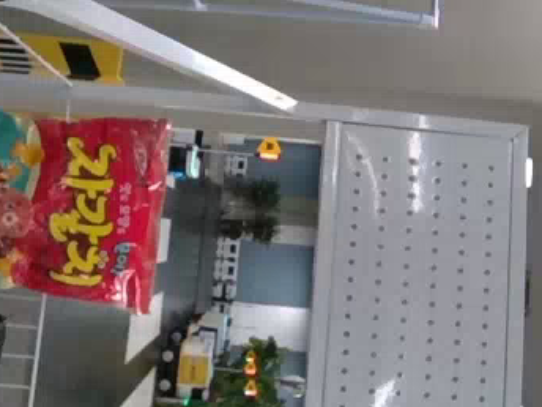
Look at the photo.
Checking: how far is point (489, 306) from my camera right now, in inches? 22.7 in
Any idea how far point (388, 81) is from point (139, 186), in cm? 119.4 cm
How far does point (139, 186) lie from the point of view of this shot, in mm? 545 mm
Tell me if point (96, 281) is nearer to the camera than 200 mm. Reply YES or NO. NO
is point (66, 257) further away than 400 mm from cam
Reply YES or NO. YES
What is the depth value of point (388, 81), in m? 1.618 m
